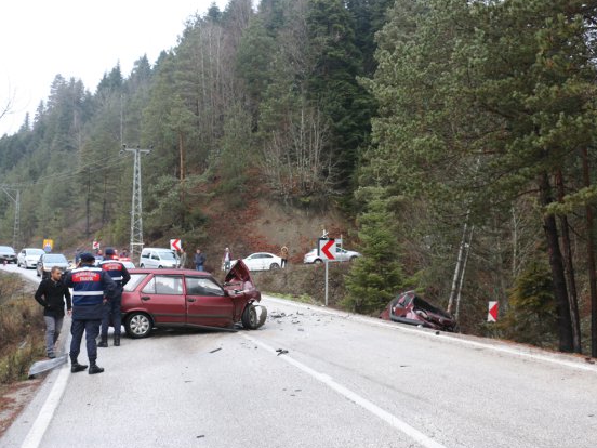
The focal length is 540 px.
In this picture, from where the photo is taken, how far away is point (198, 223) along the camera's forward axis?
4652 cm

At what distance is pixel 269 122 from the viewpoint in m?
48.2

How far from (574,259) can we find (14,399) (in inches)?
927

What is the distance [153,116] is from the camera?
169ft

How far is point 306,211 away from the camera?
47909 mm

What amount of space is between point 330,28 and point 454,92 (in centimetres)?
4024

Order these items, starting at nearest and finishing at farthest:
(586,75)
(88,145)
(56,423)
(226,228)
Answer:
(56,423) < (586,75) < (226,228) < (88,145)

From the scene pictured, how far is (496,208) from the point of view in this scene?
16.1 metres

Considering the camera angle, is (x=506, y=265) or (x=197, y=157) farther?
(x=197, y=157)

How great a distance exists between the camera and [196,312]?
12.1 meters

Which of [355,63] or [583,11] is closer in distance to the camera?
[583,11]

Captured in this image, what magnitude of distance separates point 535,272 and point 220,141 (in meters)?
40.4

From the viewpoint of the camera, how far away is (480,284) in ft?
93.2

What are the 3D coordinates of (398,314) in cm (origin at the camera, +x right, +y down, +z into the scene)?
(301, 272, 1626)

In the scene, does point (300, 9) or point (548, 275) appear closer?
point (548, 275)

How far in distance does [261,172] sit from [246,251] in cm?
944

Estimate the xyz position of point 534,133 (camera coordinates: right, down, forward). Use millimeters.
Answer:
(5305, -2029, 12106)

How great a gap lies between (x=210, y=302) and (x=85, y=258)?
408cm

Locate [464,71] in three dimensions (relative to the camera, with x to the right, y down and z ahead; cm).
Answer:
(389, -357, 1261)

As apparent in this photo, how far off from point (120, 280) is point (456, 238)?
17486 millimetres

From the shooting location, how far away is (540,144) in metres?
11.3

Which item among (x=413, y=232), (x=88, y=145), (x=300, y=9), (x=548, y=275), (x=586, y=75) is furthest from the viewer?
(x=88, y=145)

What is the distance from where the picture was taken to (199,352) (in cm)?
1006
